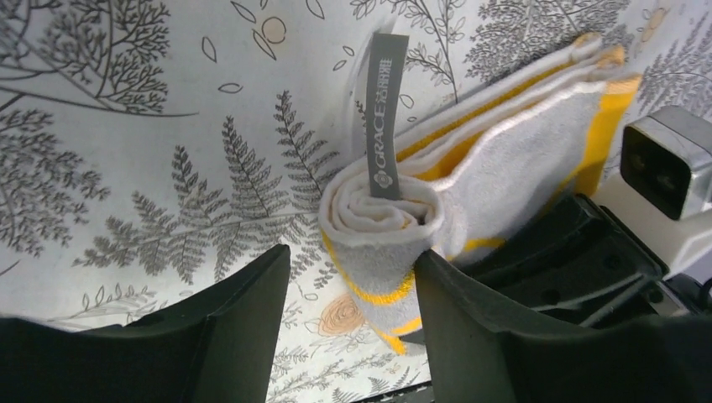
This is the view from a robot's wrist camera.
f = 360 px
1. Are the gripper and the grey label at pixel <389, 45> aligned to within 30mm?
no
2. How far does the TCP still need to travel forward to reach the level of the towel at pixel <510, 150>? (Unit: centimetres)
I'd say 4.4cm.
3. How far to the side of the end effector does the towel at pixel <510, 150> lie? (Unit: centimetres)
Just about 7.3cm to the right.
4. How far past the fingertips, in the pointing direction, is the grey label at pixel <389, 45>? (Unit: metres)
Estimated 0.042m.
